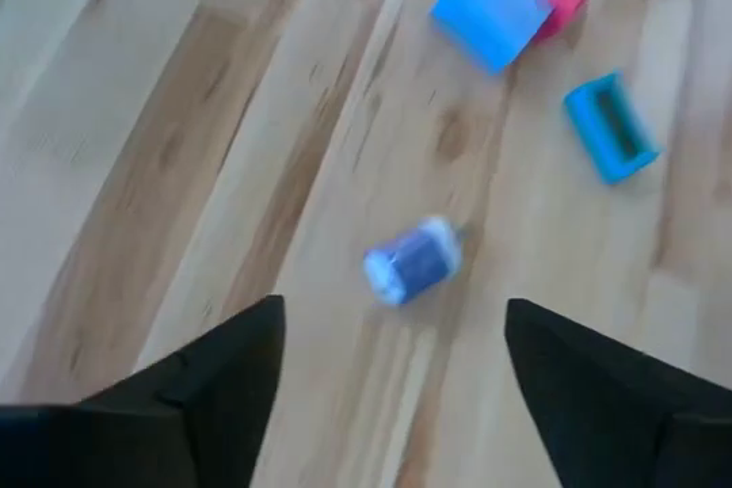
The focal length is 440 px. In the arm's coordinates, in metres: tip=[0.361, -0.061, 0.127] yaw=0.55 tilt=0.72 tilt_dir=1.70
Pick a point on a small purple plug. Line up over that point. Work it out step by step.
Small purple plug: pixel (412, 259)
Going straight down, the gripper lands at: (300, 351)
Gap right in the image ≈ 0.045 m
Gap up in the image ≈ 0.041 m
Image right, in the arm's axes = (cos(yaw), sin(yaw)) = (cos(0.55), sin(0.55)) = (0.853, 0.523)
Image up, in the arm's axes = (-sin(yaw), cos(yaw)) = (-0.523, 0.853)
Move = gap right · image right + gap up · image up = 0.045 · (0.853, 0.523) + 0.041 · (-0.523, 0.853) = (0.017, 0.059) m
Goal = tip + move = (0.361, -0.061) + (0.017, 0.059) = (0.378, -0.002) m
Distance to move = √(0.017² + 0.059²) = 0.061 m
Already lined up (within 0.02 m)? 0.061 ≥ 0.02, so no
